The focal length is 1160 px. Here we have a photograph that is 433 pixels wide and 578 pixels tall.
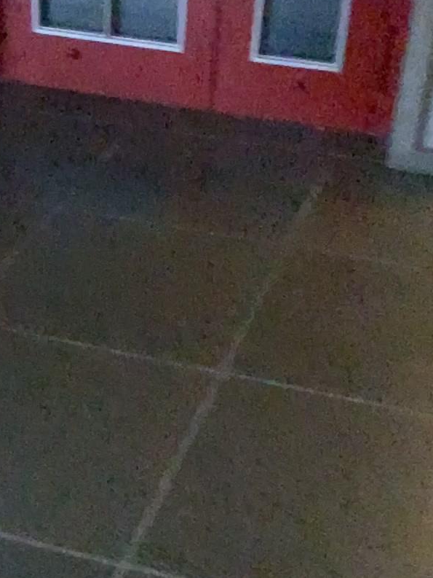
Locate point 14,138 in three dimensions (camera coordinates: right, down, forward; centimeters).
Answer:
(-66, -49, 379)

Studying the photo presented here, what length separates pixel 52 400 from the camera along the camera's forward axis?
2459mm

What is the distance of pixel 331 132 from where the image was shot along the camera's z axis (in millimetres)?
3906

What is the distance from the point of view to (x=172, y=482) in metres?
2.24

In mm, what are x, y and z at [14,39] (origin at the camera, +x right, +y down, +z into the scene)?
(-716, -880, 4139)

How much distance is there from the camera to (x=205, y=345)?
2.70 m

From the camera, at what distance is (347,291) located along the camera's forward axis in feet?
9.82

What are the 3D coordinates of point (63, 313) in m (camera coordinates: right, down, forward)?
(-0.37, 0.06, 2.79)

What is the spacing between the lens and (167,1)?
3.97 metres

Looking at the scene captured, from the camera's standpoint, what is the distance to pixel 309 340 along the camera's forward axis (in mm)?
2763

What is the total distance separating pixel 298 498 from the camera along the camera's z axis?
7.33 feet

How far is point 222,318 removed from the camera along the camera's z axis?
2815 mm
